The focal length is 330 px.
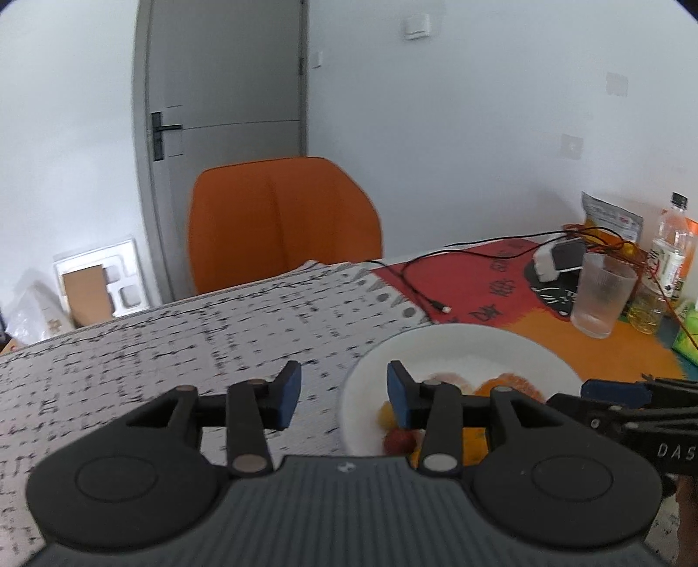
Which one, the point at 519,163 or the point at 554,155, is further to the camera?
the point at 519,163

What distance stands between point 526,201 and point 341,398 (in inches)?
28.78

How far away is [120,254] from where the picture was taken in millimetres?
1283

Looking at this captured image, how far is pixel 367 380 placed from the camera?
0.25 m

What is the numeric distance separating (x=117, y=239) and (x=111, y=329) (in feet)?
4.08

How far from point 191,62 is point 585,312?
5.552 ft

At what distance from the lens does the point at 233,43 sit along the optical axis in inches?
45.79

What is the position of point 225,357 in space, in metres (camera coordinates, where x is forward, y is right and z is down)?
(0.312, -0.124, 0.068)

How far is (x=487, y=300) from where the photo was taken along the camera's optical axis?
0.45 metres

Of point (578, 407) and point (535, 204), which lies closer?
point (578, 407)

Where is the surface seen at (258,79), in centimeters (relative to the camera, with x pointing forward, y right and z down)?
(131.9, -43.6, -105.1)

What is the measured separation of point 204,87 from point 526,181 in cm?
140.4

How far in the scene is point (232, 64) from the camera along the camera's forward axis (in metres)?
1.22

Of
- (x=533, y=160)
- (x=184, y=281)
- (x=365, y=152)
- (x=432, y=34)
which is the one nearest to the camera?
(x=533, y=160)

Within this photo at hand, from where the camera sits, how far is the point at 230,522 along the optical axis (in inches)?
1.63

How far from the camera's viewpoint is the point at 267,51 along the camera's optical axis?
1268 mm

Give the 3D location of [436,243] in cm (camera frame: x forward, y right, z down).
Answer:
(103.3, 29.4, -15.8)

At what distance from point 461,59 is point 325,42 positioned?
0.84 metres

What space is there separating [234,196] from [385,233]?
719mm

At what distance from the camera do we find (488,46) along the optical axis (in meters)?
0.62

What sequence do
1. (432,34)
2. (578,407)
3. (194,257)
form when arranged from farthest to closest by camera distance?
1. (432,34)
2. (194,257)
3. (578,407)

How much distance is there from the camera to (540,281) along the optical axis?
49.8cm

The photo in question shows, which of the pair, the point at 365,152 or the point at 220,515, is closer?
the point at 220,515
